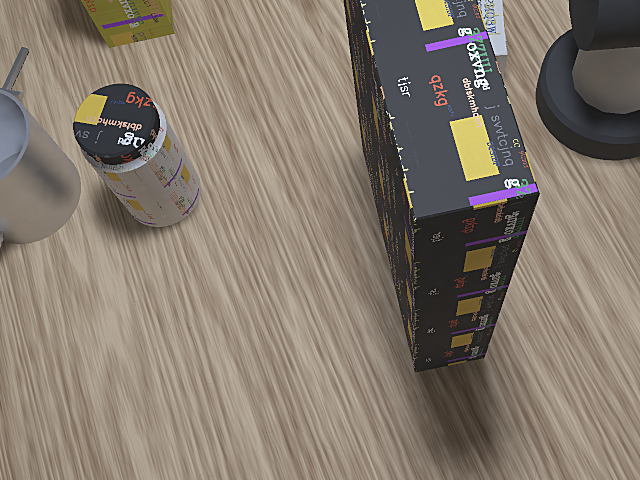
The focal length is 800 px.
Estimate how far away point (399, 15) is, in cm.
36.8
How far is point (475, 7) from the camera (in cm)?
36.5
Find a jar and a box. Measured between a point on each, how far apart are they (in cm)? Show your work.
Jar: pixel (137, 154), depth ~ 55.9 cm
Box: pixel (441, 168), depth ~ 33.7 cm
Offset across the image ~ 18.1 cm
Depth offset = 55.9 - 33.7 = 22.2 cm
Straight-line distance = sqrt(offset across the image**2 + depth offset**2) = sqrt(18.1**2 + 22.2**2) = 28.6 cm
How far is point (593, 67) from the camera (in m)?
0.59
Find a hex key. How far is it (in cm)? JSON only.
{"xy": [15, 74], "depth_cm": 73.5}
